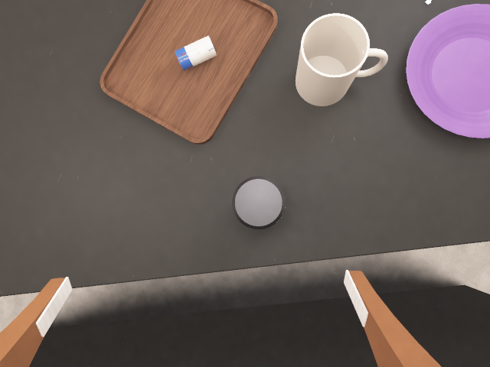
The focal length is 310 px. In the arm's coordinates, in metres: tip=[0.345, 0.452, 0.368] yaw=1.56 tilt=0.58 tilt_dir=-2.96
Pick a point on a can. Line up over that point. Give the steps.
Can: pixel (258, 202)
Where the gripper would land: (258, 229)
Offset right in the image ≈ 0.006 m
Offset up in the image ≈ 0.037 m
Image right, in the arm's axes = (cos(yaw), sin(yaw)) = (cos(1.56), sin(1.56)) = (0.011, 1.000)
Image up, in the arm's axes = (-sin(yaw), cos(yaw)) = (-1.000, 0.011)
Move = offset right × image right + offset up × image up = 0.006 × (0.011, 1.000) + 0.037 × (-1.000, 0.011) = (-0.037, 0.006) m
Goal = tip + move = (0.345, 0.452) + (-0.037, 0.006) = (0.308, 0.458) m
Distance to move = √((-0.037)² + 0.006²) = 0.037 m
Lined up to begin with (within 0.02 m)? 0.037 ≥ 0.02, so no
